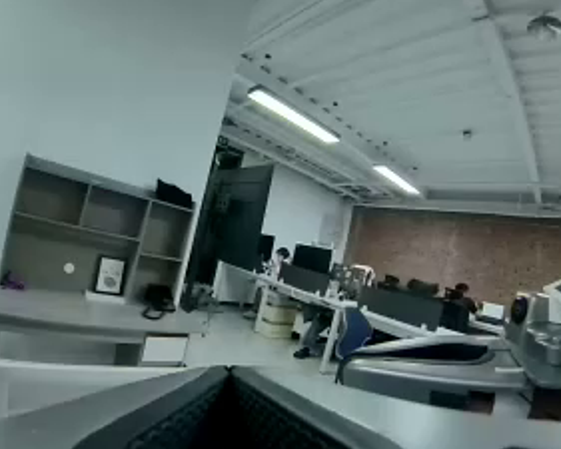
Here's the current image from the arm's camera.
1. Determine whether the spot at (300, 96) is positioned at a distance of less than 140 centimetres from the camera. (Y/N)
N
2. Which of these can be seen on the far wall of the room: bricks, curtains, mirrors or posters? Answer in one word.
Bricks
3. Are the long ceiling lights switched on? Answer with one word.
Yes
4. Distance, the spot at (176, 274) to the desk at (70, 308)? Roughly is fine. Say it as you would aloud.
sixty-one centimetres
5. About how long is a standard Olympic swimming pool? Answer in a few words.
50 metres
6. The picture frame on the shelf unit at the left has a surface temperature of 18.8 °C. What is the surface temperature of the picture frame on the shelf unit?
18.8 °C
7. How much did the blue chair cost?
The photo doesn't show what the blue chair cost, so I can't tell.
